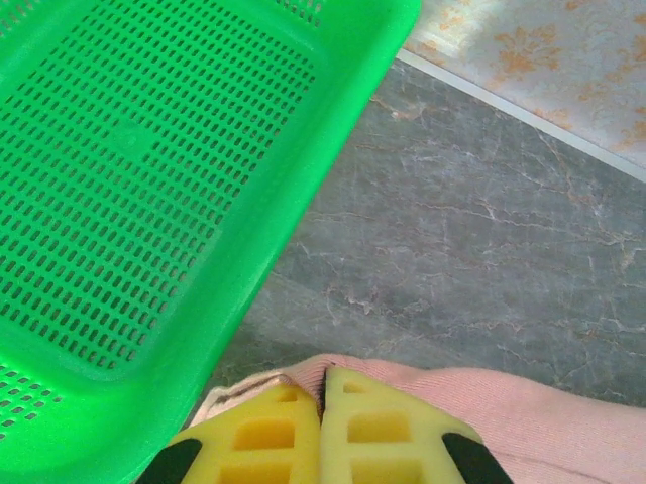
How far apart are the spot at (x=394, y=248) and the spot at (x=220, y=296) in real space, point to point? Roughly is fine. The vector from the spot at (x=394, y=248) to the spot at (x=220, y=296) has a length of 0.17 m.
How far back is the spot at (x=394, y=248) relative to the spot at (x=113, y=236), as seen by the camera? Roughly is fine. The spot at (x=394, y=248) sits deeper in the scene than the spot at (x=113, y=236), by 0.04 m.
What distance is the spot at (x=289, y=146) from the camera at? Roughly is fine. The spot at (x=289, y=146) has a depth from the camera of 0.30 m.
Is distance camera to the spot at (x=200, y=362) smaller than 0.2 m? Answer yes or no. Yes
What distance separates the spot at (x=443, y=237) from the camera? Roughly is fine. From the look of it, the spot at (x=443, y=237) is 0.32 m from the camera.
Give me the depth of the spot at (x=541, y=253). Roughly is fine. Relative to the camera, the spot at (x=541, y=253) sits at a depth of 0.33 m.
Less than 0.4 m from the camera: is that where the spot at (x=220, y=296) is? Answer yes or no. Yes
